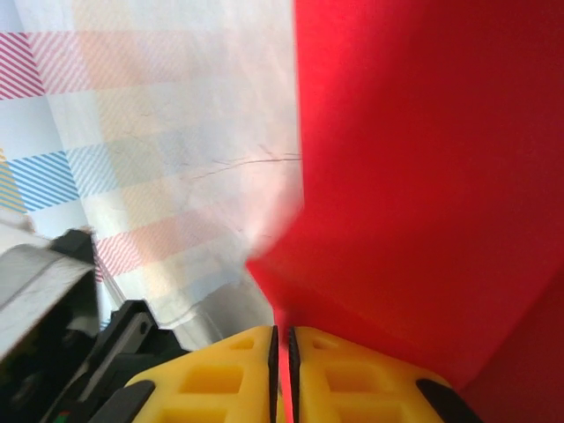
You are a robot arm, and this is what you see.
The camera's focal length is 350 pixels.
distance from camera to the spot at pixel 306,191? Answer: roughly 8.6 centimeters
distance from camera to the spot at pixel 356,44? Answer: roughly 6.2 centimeters
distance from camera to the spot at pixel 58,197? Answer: roughly 57.9 centimeters
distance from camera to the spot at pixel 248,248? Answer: roughly 12.6 centimeters
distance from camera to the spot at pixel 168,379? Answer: roughly 6.3 centimeters
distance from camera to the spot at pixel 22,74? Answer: roughly 50.3 centimeters
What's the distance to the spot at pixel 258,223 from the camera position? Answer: roughly 11.5 centimeters
